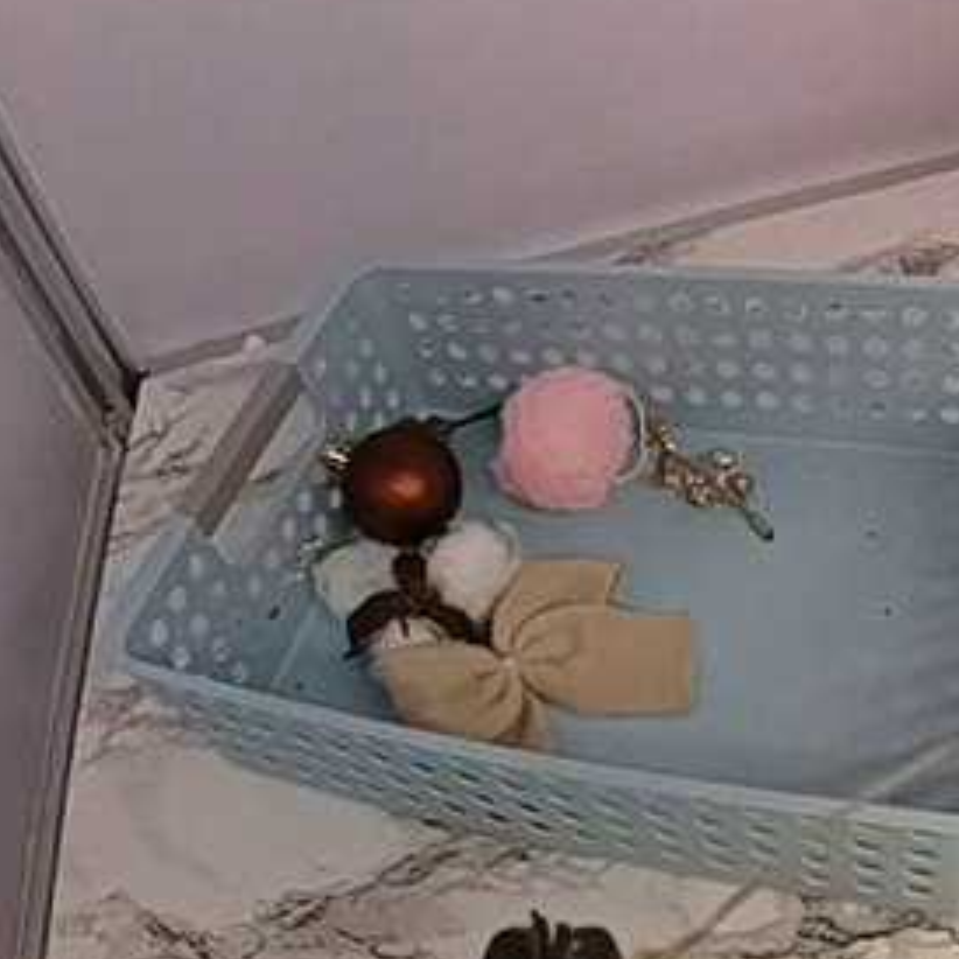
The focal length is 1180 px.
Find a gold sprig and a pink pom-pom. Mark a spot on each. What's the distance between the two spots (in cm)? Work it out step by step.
Gold sprig: pixel (705, 481), depth ≈ 46.2 cm
Pink pom-pom: pixel (565, 435), depth ≈ 45.0 cm
Gap in the image plane ≈ 5.9 cm
Depth gap = 46.2 - 45.0 = 1.2 cm
Total distance = sqrt(gap in the image plane^2 + depth gap^2) = sqrt(5.9^2 + 1.2^2) = 6.0 cm
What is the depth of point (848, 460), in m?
0.46
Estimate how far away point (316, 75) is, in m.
0.57
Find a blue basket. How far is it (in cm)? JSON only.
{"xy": [698, 813], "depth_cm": 29.8}
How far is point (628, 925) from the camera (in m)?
0.34
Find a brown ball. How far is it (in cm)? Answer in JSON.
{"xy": [400, 481], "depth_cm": 45.9}
